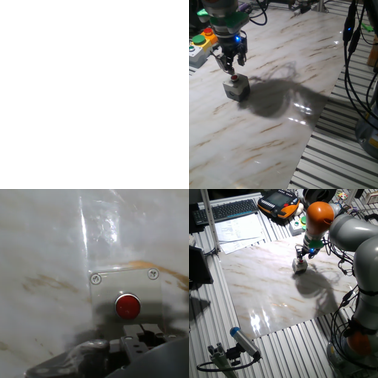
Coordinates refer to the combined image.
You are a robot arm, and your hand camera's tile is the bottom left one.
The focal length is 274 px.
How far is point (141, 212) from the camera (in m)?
0.365
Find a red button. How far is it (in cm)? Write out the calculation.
Position in the image: (126, 306)
Edge pixels: (115, 306), (140, 306)
Apparent span = 140 - 115 = 25 px
Real span: about 2.5 cm
Distance from the camera = focal length * real span / apparent span = 274 * 2.5 / 25 = 27.4 cm
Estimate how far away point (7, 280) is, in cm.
37.0
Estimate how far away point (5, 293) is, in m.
0.371
